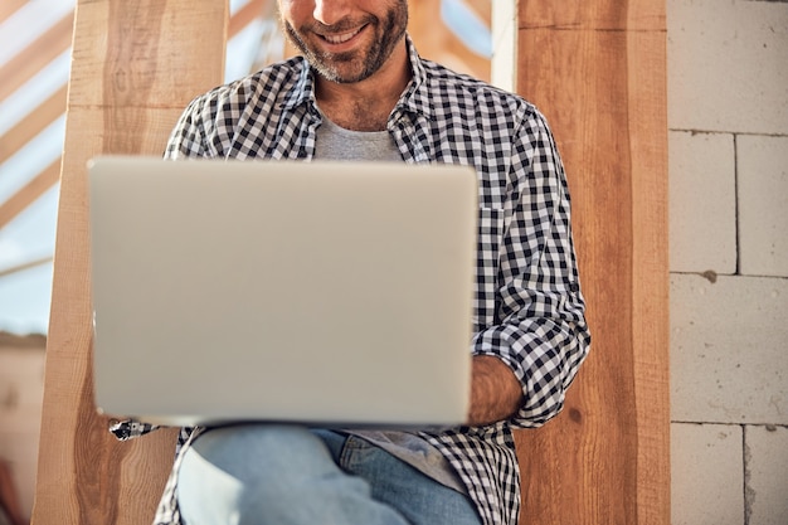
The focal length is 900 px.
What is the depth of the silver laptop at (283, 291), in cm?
82.0
